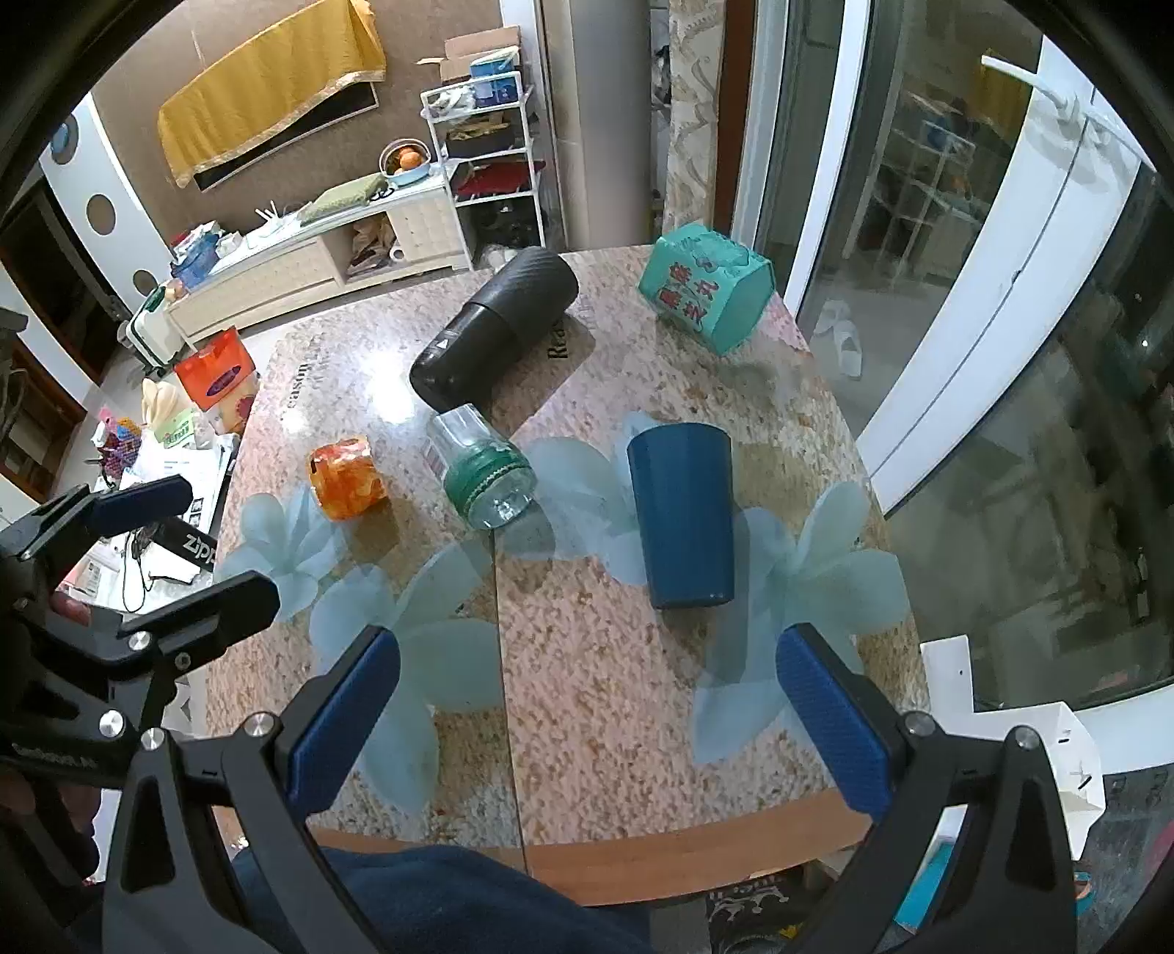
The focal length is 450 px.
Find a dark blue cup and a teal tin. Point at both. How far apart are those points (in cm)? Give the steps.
Dark blue cup: at (682, 481), depth: about 26.7 cm
Teal tin: at (706, 282), depth: about 32.0 cm
Offset across the image: about 16.5 cm
Depth offset = 32.0 - 26.7 = 5.3 cm
Straight-line distance = sqrt(offset across the image^2 + depth offset^2) = sqrt(16.5^2 + 5.3^2) = 17.3 cm
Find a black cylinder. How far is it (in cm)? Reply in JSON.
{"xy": [511, 312], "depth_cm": 34.4}
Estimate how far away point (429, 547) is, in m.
0.33
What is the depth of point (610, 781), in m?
0.25
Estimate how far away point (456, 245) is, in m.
1.54
